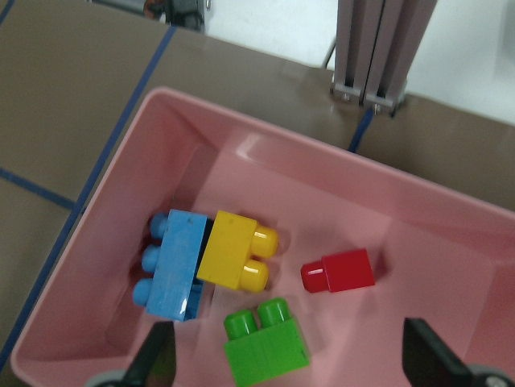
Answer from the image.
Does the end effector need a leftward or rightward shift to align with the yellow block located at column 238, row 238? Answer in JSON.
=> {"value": "left"}
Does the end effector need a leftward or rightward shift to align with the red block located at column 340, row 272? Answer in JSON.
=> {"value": "right"}
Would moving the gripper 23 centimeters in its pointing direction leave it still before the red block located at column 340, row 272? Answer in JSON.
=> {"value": false}
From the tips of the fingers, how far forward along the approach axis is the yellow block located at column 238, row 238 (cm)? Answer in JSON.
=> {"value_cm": 17.9}
